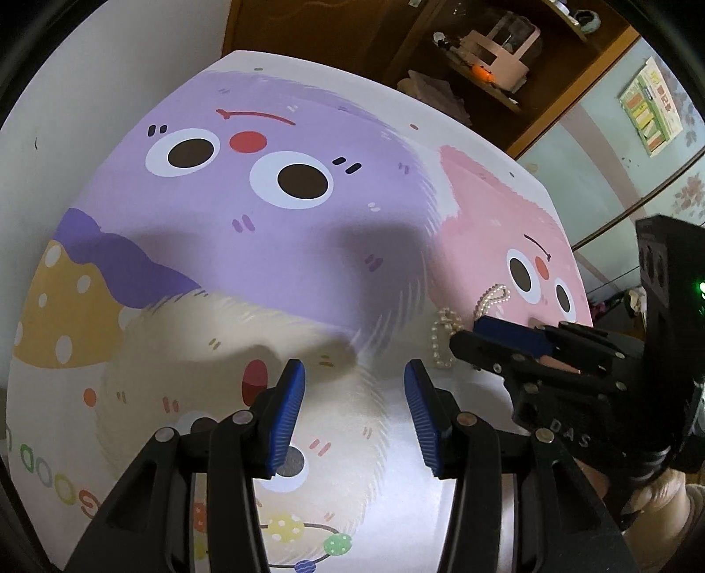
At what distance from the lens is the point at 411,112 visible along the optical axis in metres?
0.32

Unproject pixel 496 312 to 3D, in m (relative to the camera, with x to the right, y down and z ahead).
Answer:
(0.133, 0.012, 0.223)

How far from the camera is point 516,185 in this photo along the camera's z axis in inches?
14.53

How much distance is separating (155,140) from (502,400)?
0.38m

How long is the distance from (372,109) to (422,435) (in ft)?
1.17

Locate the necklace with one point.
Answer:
(442, 335)

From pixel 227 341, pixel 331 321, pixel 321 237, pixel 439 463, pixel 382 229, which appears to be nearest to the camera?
pixel 439 463

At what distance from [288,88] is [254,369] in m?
0.32

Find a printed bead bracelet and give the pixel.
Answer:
[308, 537]

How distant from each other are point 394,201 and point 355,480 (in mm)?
216

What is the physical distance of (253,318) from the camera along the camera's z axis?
0.485ft

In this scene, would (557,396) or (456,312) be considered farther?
(456,312)

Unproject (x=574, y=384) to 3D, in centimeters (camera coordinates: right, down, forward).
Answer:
(10.2, 3.9, 8.8)

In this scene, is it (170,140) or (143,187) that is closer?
(143,187)

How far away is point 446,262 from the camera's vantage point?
22.1 cm

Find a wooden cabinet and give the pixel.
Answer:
(484, 67)

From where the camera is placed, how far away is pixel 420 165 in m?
0.27

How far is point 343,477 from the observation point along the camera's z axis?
0.13 metres

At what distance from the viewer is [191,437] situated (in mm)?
69

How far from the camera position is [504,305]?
23.2 cm
